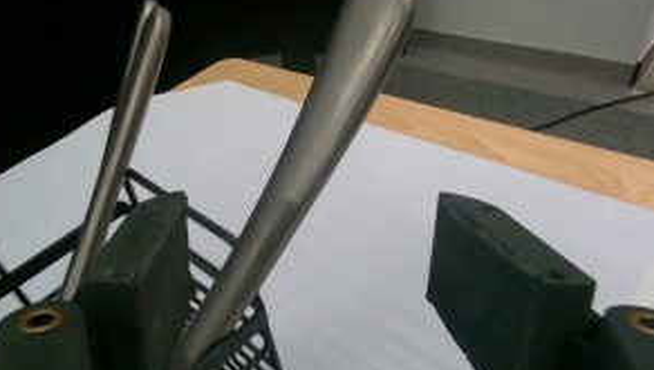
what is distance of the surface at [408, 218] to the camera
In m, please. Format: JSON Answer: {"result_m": 0.340}
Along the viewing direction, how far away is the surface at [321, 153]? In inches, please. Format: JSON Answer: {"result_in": 4.5}
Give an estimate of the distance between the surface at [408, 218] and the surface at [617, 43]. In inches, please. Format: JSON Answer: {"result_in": 62.9}
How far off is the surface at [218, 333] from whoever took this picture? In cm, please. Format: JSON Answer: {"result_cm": 12.3}
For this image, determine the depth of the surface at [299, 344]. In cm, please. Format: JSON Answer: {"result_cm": 26.9}
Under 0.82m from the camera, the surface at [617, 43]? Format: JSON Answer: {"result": false}
